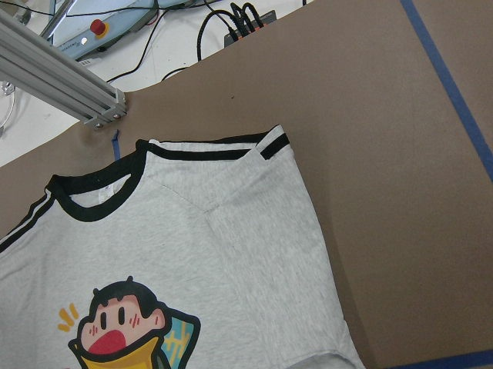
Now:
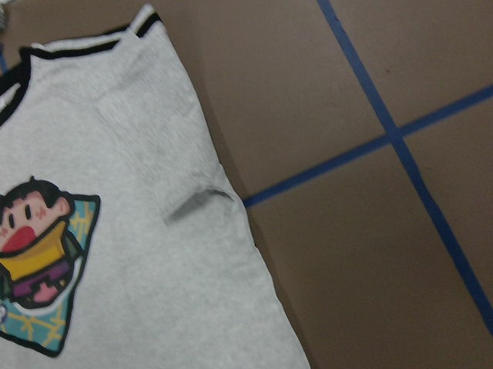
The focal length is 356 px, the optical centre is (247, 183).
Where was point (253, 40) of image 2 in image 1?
[395, 179]
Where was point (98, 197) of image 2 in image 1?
[197, 319]
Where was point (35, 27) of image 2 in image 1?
[152, 120]
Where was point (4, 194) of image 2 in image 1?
[99, 288]
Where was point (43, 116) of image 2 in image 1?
[150, 214]
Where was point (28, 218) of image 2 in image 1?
[121, 323]
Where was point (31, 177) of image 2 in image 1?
[130, 277]
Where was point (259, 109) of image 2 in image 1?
[399, 263]
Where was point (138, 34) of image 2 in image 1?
[263, 154]
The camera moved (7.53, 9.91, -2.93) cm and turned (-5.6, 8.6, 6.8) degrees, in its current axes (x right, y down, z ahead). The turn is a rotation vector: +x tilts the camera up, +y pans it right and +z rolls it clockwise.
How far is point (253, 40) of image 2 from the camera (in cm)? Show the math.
In image 1: (395, 179)
Lens distortion: small
With the camera's turn undone = (395, 179) rotated by (5.6, -8.6, -6.8) degrees = (333, 131)
Disparity in y = 131 - 40 = 91 px
Pixels from centre = 131 - 183 = -52 px
Depth = (focal length * move down - pixels from centre * move ahead) / disparity = (356 * 9.91 - (-52) * (-2.93)) / 91 = (3527.96 - 152.36) / 91 = 3375.6 / 91 = 37.1 cm
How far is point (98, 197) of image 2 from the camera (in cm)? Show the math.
In image 1: (197, 319)
Lens distortion: small
With the camera's turn undone = (197, 319) rotated by (5.6, -8.6, -6.8) degrees = (158, 292)
Disparity in y = 292 - 197 = 95 px
Pixels from centre = 292 - 183 = 109 px
Depth = (focal length * move down - pixels from centre * move ahead) / disparity = (356 * 9.91 - 109 * (-2.93)) / 95 = (3527.96 - (-319.37)) / 95 = 3847.33 / 95 = 40.5 cm
